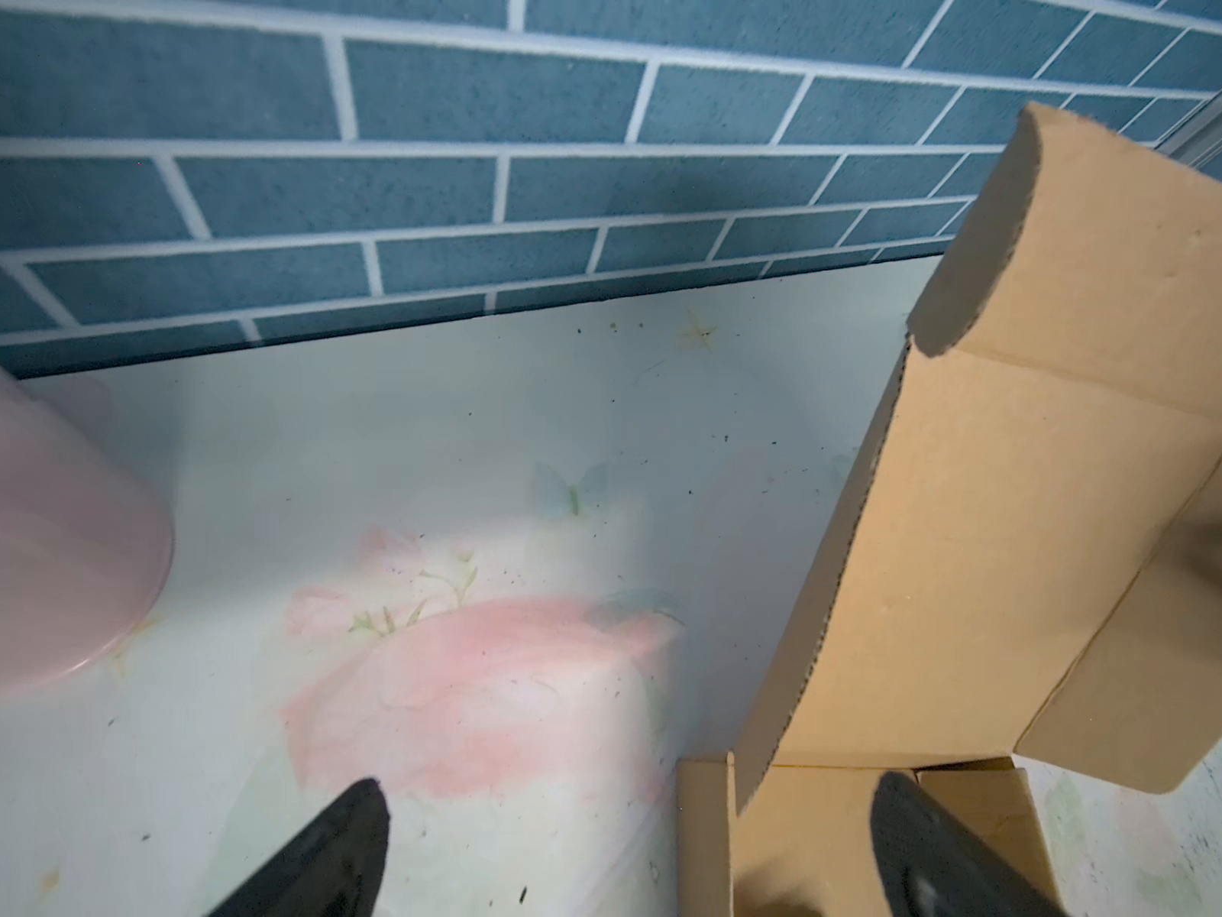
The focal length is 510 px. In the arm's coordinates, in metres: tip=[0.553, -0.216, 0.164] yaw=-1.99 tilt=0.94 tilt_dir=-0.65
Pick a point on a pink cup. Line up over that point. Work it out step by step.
Pink cup: at (42, 536)
Going straight down, the gripper lands at: (515, 778)
Error right in the image ≈ -0.154 m
Error up in the image ≈ 0.064 m
Image right, in the arm's axes = (cos(yaw), sin(yaw)) = (cos(-1.99), sin(-1.99)) = (-0.407, -0.913)
Image up, in the arm's axes = (-sin(yaw), cos(yaw)) = (0.913, -0.407)
Move = error right * image right + error up * image up = -0.154 * (-0.407, -0.913) + 0.064 * (0.913, -0.407) = (0.121, 0.115) m
New position = tip + move = (0.553, -0.216) + (0.121, 0.115) = (0.674, -0.101) m
Distance to move = sqrt(0.121^2 + 0.115^2) = 0.167 m
Lined up already (within 0.02 m)? 0.167 >= 0.02, so no
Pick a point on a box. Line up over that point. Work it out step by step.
Box: at (1070, 552)
Going straight down, the gripper lands at: (515, 778)
Error right in the image ≈ 0.172 m
Error up in the image ≈ 0.067 m
Image right, in the arm's axes = (cos(yaw), sin(yaw)) = (cos(-1.99), sin(-1.99)) = (-0.407, -0.913)
Image up, in the arm's axes = (-sin(yaw), cos(yaw)) = (0.913, -0.407)
Move = error right * image right + error up * image up = 0.172 * (-0.407, -0.913) + 0.067 * (0.913, -0.407) = (-0.009, -0.184) m
New position = tip + move = (0.553, -0.216) + (-0.009, -0.184) = (0.544, -0.400) m
Distance to move = sqrt((-0.009)^2 + (-0.184)^2) = 0.184 m
Lined up already (within 0.02 m)? 0.184 >= 0.02, so no
